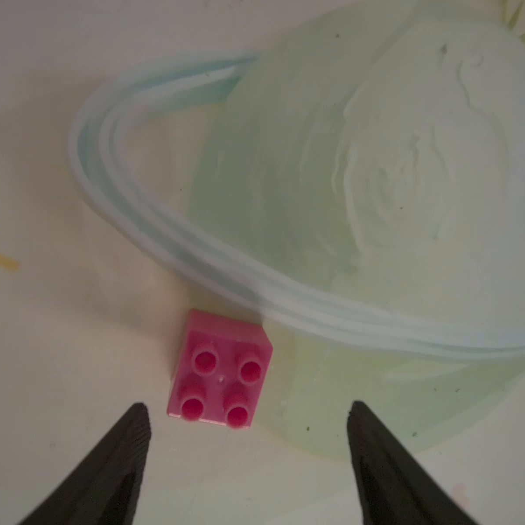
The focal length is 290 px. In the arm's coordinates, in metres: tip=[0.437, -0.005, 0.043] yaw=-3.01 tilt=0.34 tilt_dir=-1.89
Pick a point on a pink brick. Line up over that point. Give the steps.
Pink brick: at (220, 370)
Where the gripper would land: (247, 397)
Gap right in the picture ≈ -0.009 m
Gap up in the picture ≈ 0.010 m
Picture right, in the arm's axes = (cos(yaw), sin(yaw)) = (cos(-3.01), sin(-3.01)) = (-0.991, -0.131)
Picture up, in the arm's axes = (-sin(yaw), cos(yaw)) = (0.131, -0.991)
Move = gap right × picture right + gap up × picture up = -0.009 × (-0.991, -0.131) + 0.010 × (0.131, -0.991) = (0.010, -0.009) m
Goal = tip + move = (0.437, -0.005) + (0.010, -0.009) = (0.447, -0.014) m
Distance to move = √(0.010² + (-0.009)²) = 0.013 m
Already lined up (within 0.02 m)? 0.013 < 0.02, so yes
